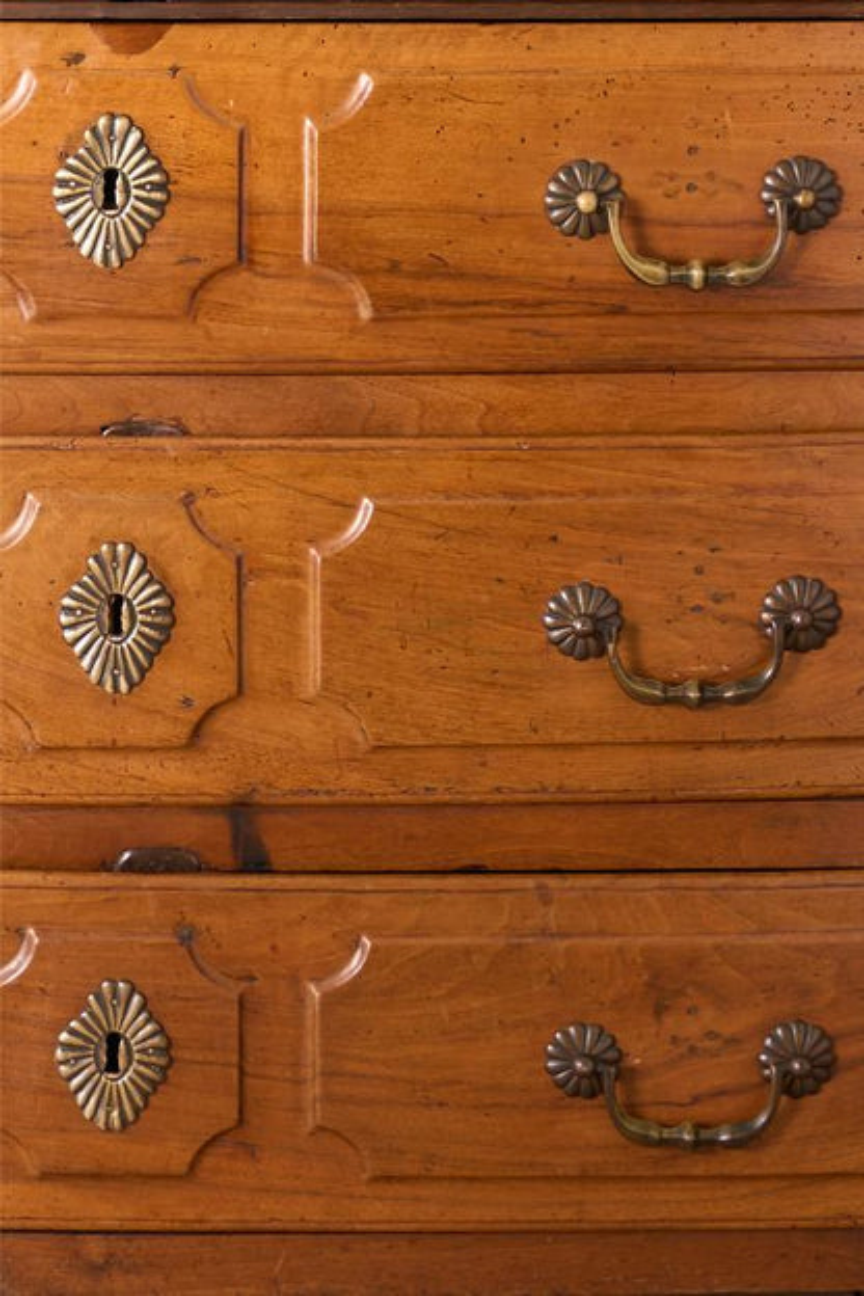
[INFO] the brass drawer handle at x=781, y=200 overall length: 130 millimetres
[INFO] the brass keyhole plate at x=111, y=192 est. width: 52 millimetres
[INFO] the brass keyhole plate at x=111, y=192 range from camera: 1105 millimetres
